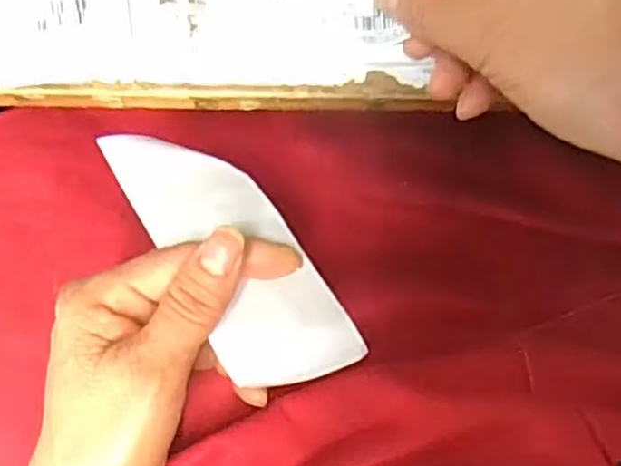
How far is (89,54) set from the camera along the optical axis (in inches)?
11.78

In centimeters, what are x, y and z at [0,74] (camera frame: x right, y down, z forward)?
(-12.9, -6.6, 29.8)

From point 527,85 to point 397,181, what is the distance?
0.613 feet

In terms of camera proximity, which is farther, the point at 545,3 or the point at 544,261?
the point at 544,261

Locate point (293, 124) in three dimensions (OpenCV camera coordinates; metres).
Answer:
(-0.011, -0.067, 0.443)

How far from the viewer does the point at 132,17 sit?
305mm

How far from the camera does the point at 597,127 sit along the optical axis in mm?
231

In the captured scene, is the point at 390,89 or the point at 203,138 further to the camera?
the point at 203,138

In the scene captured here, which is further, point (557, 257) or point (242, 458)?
point (557, 257)

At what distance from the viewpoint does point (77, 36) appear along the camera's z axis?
0.294m

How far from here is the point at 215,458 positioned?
29.8 centimetres

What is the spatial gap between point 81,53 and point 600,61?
200 mm

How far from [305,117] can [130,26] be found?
159mm

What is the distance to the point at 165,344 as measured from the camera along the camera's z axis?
0.247 metres

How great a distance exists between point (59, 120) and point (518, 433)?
0.903 ft

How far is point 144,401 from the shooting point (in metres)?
0.244

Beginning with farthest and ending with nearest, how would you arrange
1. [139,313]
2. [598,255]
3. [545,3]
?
[598,255], [139,313], [545,3]

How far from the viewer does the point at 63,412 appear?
0.250m

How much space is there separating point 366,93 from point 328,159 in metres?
0.124

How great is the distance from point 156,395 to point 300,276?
0.074m

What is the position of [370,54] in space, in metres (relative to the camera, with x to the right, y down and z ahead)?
(0.024, -0.073, 0.297)

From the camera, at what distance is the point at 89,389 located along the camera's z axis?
247 millimetres

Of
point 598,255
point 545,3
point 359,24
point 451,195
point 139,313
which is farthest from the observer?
point 451,195
